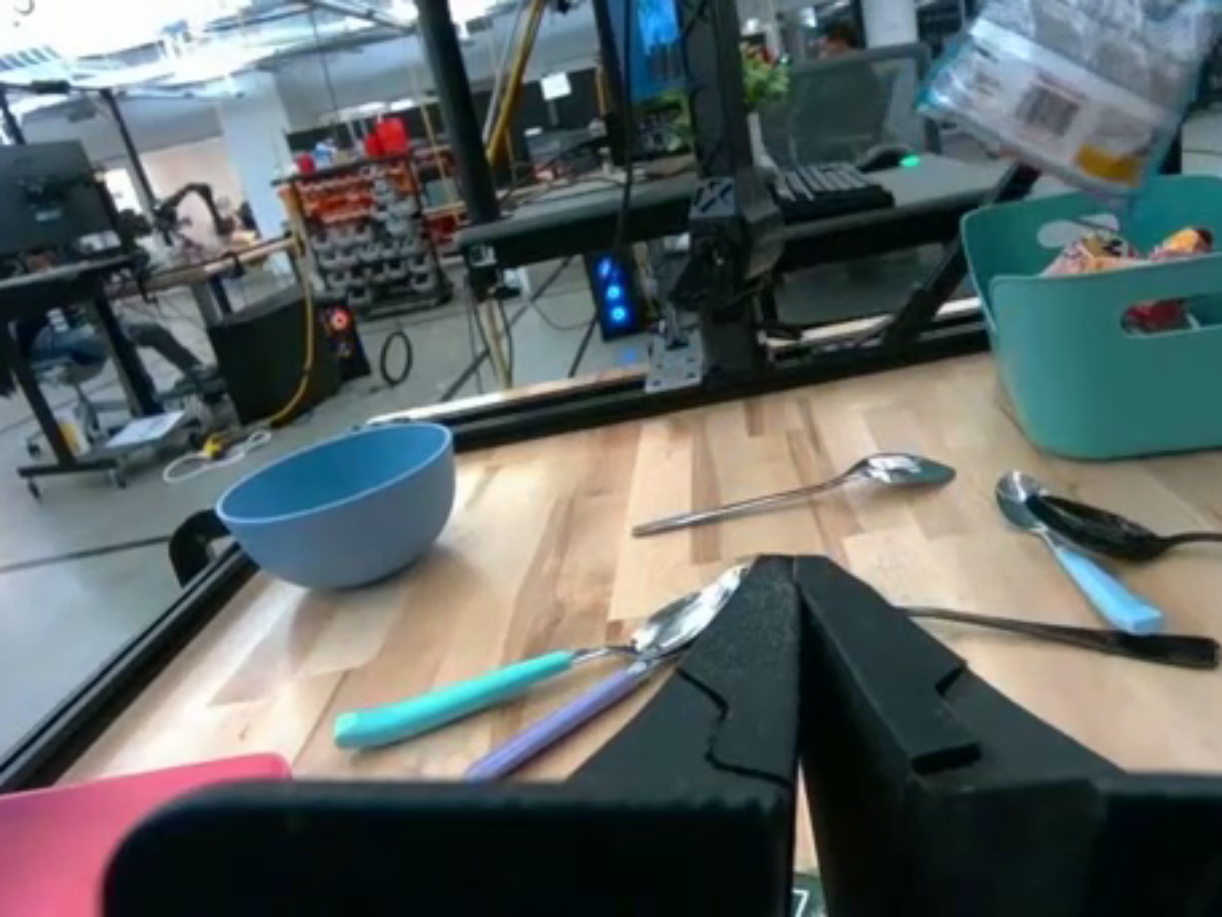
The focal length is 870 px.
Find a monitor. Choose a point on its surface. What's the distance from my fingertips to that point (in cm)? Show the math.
Where the fingertips would meet: at (787, 594), depth ≈ 11.0 cm
Monitor: at (30, 202), depth ≈ 305.9 cm
Ahead = object depth − fingertip depth = 305.9 − 11.0 = 294.9 cm
Right of the fingertips ≈ -242.1 cm
Down from the fingertips ≈ -87.5 cm
Straight-line distance = √(ahead² + right² + down²) = √(294.9² + (-242.1)² + (-87.5)²) = 391.5 cm
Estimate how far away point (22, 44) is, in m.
4.13
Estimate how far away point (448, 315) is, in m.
4.73
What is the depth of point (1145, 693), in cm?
32.7
